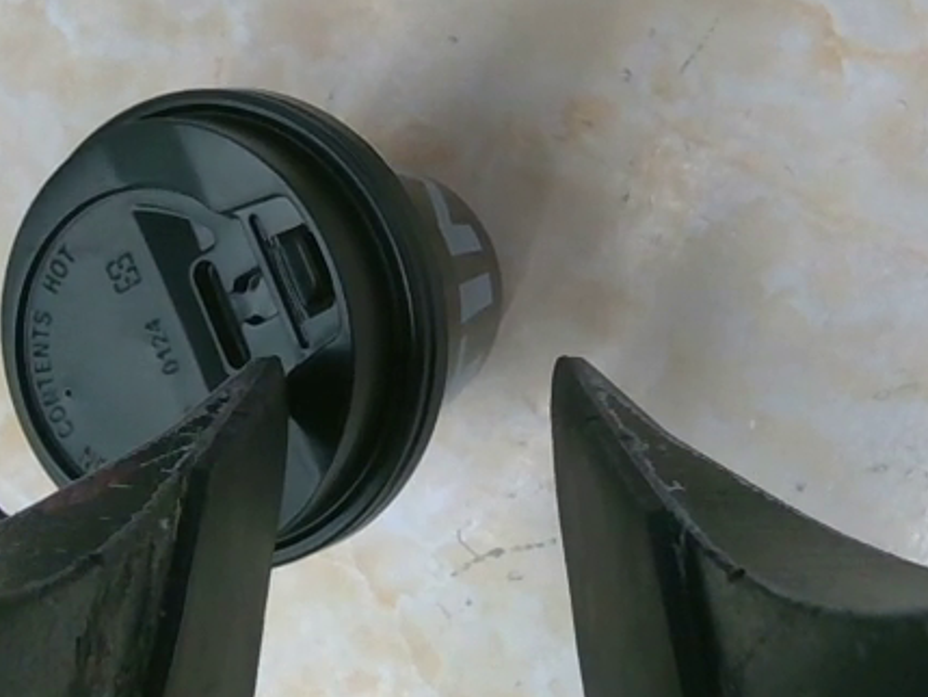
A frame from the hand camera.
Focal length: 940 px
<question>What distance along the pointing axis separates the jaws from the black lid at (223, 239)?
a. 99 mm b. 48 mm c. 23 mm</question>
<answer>c</answer>
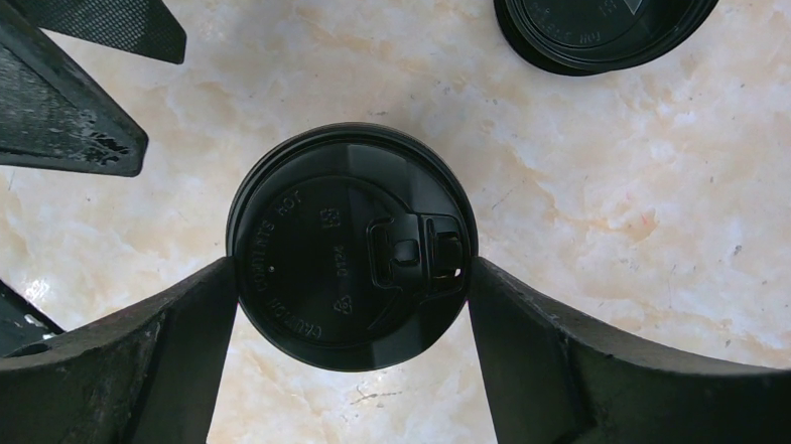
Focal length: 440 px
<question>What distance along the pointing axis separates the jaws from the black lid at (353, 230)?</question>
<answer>5 mm.</answer>
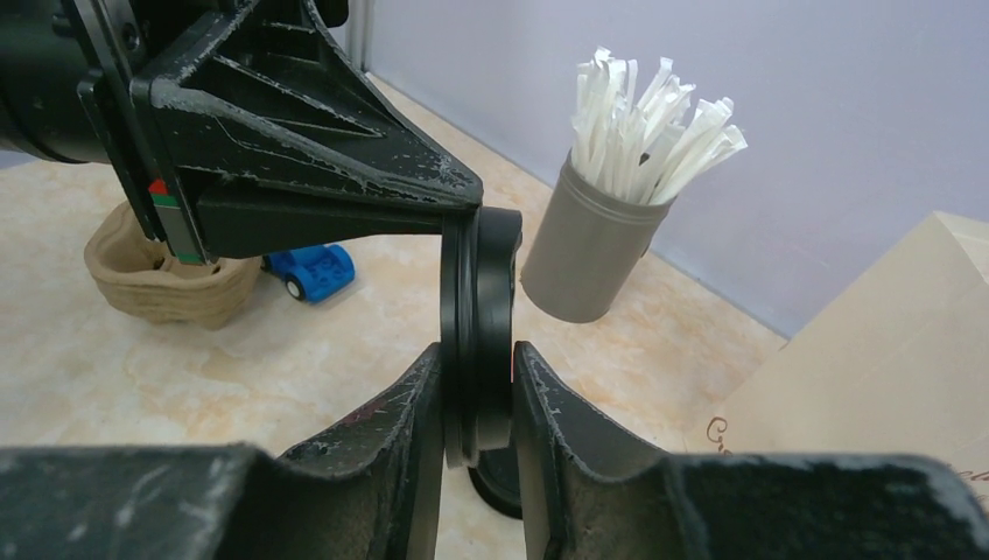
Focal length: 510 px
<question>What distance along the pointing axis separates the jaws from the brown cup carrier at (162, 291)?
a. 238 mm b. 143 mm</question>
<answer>b</answer>
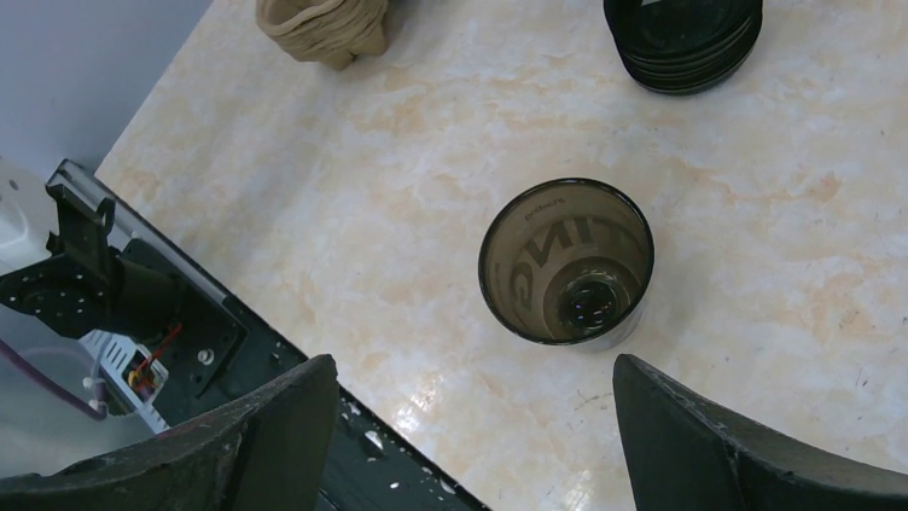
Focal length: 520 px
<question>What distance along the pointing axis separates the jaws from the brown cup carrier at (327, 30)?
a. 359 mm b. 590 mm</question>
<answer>a</answer>
